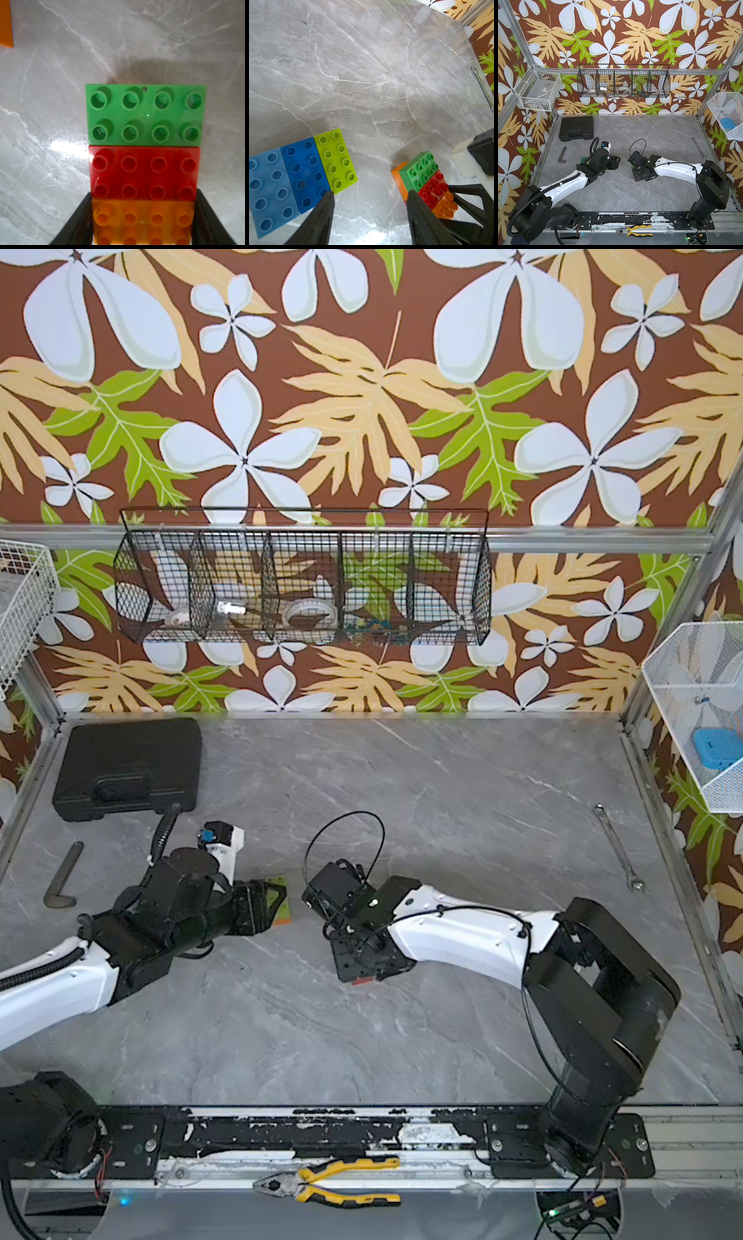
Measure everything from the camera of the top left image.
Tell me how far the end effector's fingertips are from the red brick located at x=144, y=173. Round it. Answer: 3 centimeters
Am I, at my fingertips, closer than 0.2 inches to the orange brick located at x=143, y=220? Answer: No
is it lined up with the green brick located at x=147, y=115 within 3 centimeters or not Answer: No
